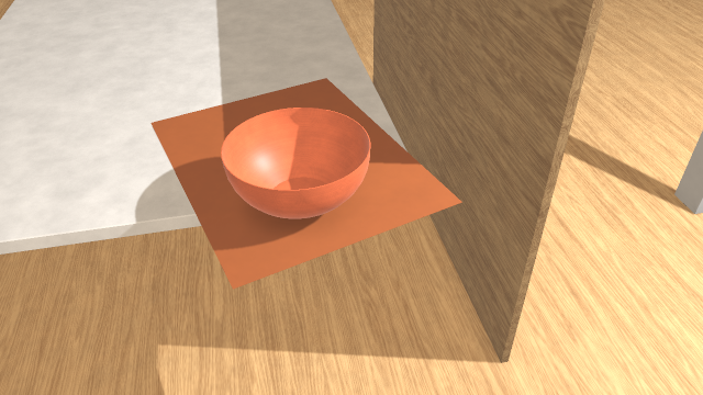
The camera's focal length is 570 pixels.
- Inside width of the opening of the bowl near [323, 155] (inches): 9.7
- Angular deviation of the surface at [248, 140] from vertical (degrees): 15
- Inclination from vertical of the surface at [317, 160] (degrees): 48
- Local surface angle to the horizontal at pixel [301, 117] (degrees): 84
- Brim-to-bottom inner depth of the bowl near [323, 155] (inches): 4.4
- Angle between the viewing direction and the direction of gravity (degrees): 51
